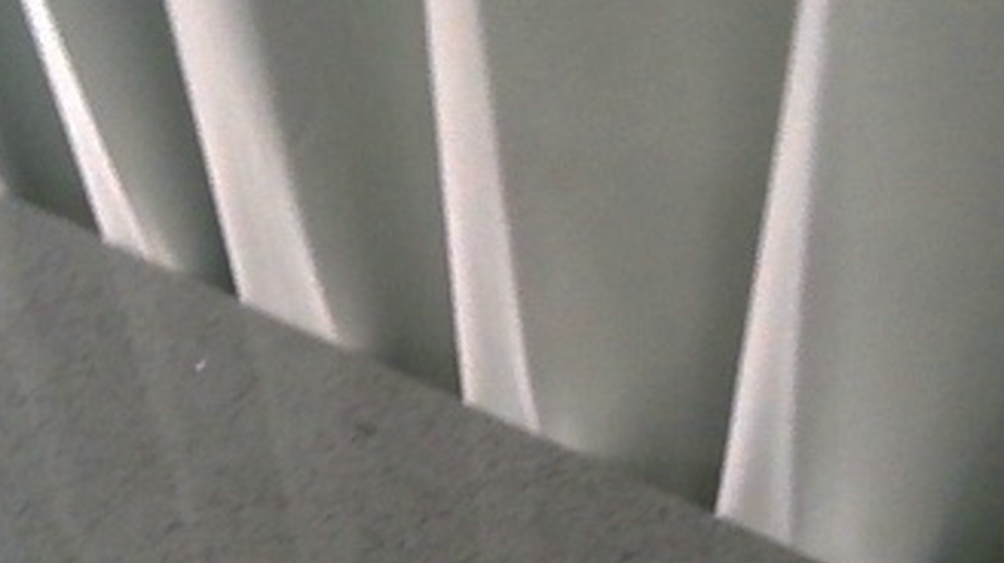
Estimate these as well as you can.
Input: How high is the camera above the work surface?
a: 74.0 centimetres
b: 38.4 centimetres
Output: b: 38.4 centimetres
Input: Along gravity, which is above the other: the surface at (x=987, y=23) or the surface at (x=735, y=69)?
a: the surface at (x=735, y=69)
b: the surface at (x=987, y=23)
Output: b: the surface at (x=987, y=23)
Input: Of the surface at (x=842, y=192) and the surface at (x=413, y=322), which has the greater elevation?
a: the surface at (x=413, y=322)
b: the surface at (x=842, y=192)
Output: b: the surface at (x=842, y=192)
